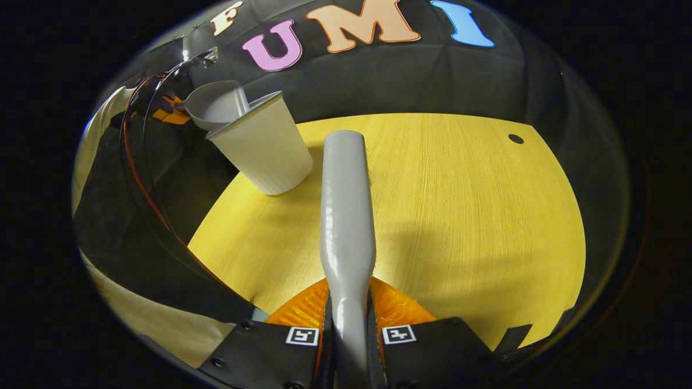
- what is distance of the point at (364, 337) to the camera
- Somewhere near 6.9 centimeters.
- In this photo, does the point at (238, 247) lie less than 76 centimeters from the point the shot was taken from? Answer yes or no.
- Yes
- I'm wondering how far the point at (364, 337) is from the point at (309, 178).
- 44.1 centimeters
